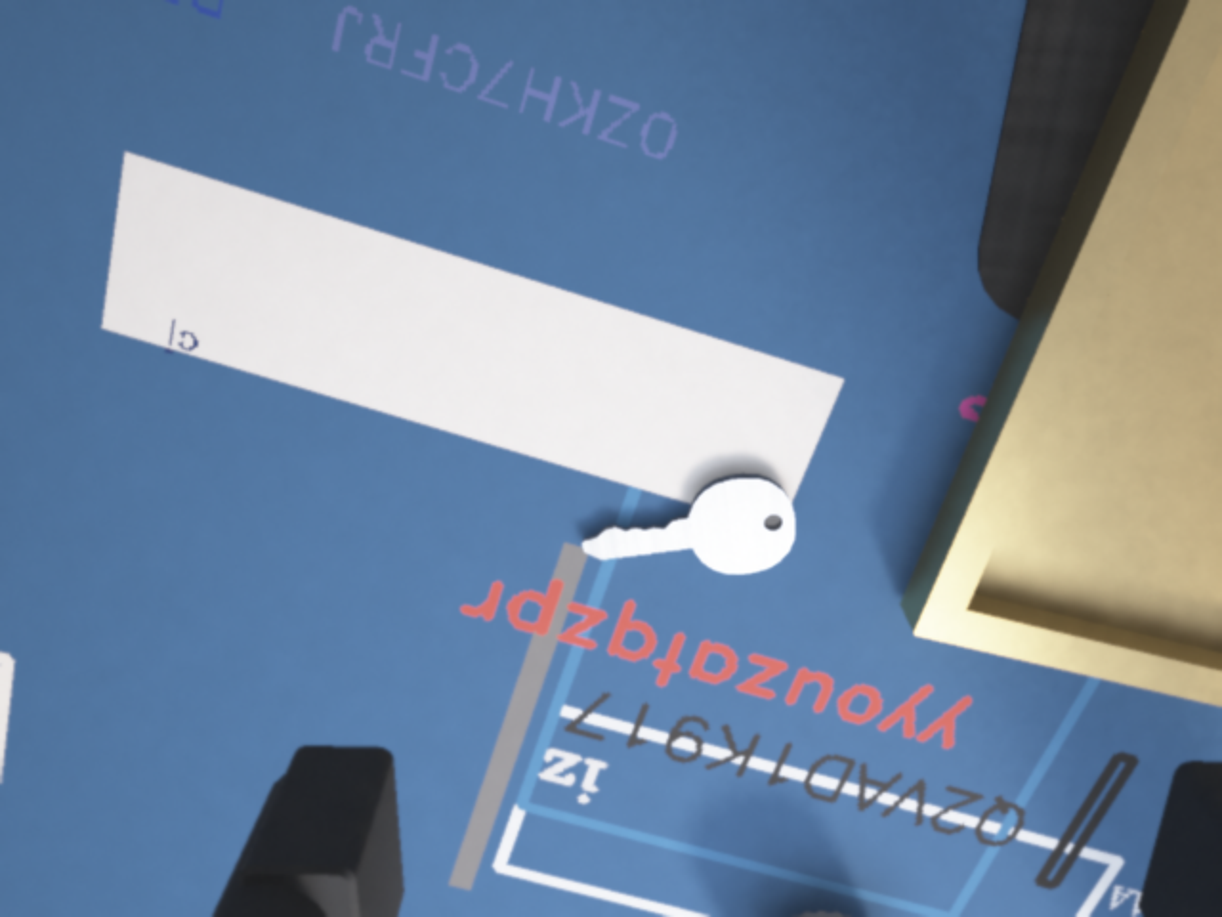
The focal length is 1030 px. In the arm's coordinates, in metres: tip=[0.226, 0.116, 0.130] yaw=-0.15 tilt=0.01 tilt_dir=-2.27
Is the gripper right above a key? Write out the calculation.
Key: pixel (715, 528)
Where the gripper would land: (703, 443)
Error right in the picture ≈ 0.004 m
Error up in the picture ≈ -0.017 m
Picture right, in the arm's axes = (cos(yaw), sin(yaw)) = (cos(-0.15), sin(-0.15)) = (0.989, -0.149)
Picture up, in the arm's axes = (-sin(yaw), cos(yaw)) = (0.149, 0.989)
Move = error right * picture right + error up * picture up = 0.004 * (0.989, -0.149) + (-0.017) * (0.149, 0.989) = (0.001, -0.017) m
Goal = tip + move = (0.226, 0.116) + (0.001, -0.017) = (0.227, 0.099) m
Length of the move = sqrt(0.001^2 + (-0.017)^2) = 0.017 m
Lined up (within 0.02 m)? 0.017 < 0.02, so yes
